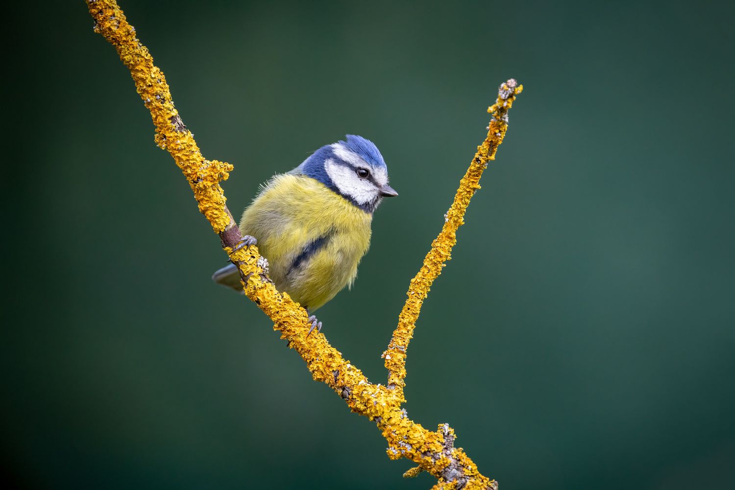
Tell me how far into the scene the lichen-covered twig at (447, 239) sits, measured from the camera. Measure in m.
0.270
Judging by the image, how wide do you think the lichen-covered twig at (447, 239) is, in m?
0.006
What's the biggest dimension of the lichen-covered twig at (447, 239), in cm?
11.8
